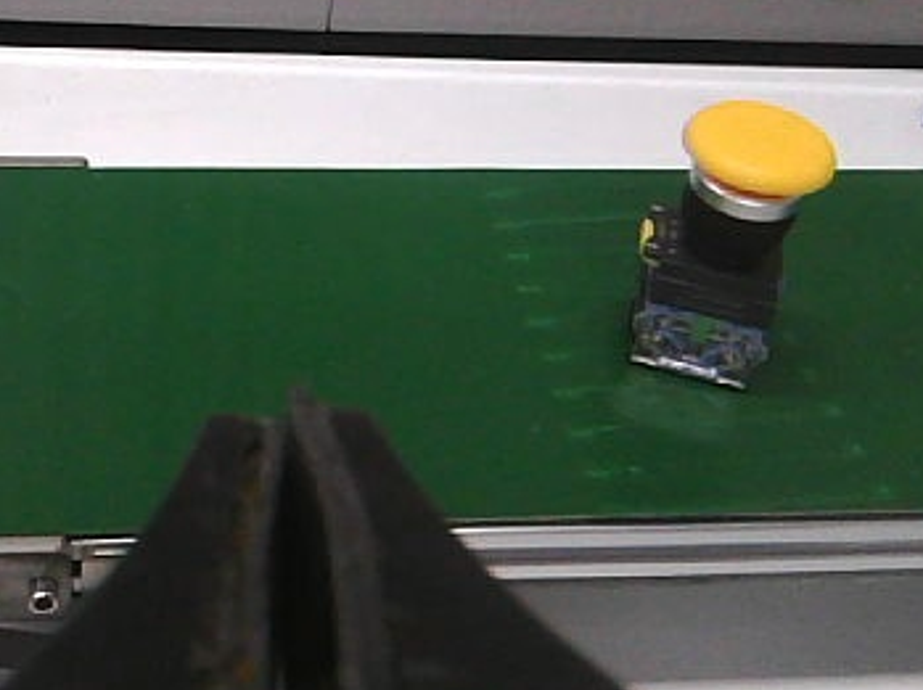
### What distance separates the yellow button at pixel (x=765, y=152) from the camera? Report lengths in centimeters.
About 34.3 centimeters

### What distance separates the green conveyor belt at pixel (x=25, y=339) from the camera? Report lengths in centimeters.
About 36.7 centimeters

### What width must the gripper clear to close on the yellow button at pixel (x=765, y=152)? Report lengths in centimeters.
About 3.7 centimeters

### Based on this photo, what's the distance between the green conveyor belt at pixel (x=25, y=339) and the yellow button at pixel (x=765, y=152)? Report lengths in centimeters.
About 20.8 centimeters

